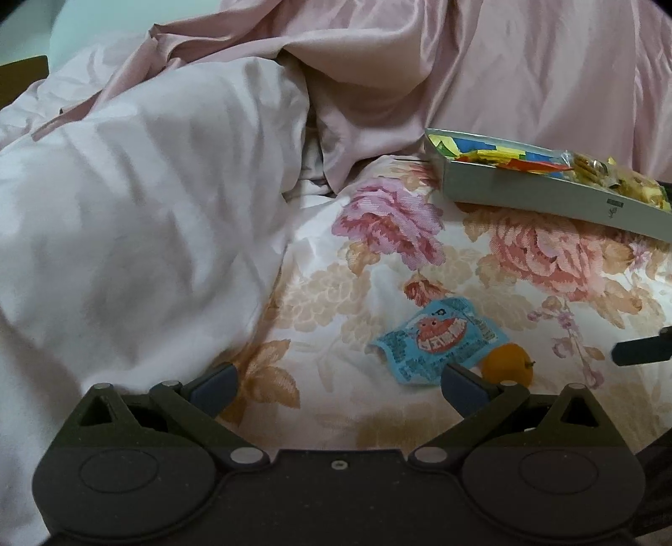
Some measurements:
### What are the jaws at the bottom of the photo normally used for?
Gripping and picking up objects

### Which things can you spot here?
I can see a gripper, a floral sheet, white and pink bedding, a blue packet, a small round orange item, and a pale box with colorful wrapped items.

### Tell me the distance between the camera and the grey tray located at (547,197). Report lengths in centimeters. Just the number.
22.8

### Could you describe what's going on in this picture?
A dark gripper with two open jaws is positioned over a bed with a floral sheet and rumpled white and pink bedding. Near one jaw are a blue packet and a small round orange item, and a pale box of colorful wrapped items sits farther back on the right.

